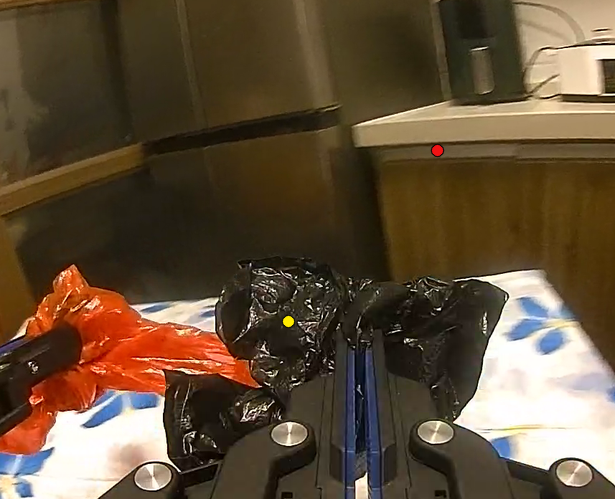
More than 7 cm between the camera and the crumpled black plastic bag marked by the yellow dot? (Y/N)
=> Y.
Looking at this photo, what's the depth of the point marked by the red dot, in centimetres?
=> 86.3 cm.
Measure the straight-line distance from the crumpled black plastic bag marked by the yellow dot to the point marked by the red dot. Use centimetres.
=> 80.2 cm.
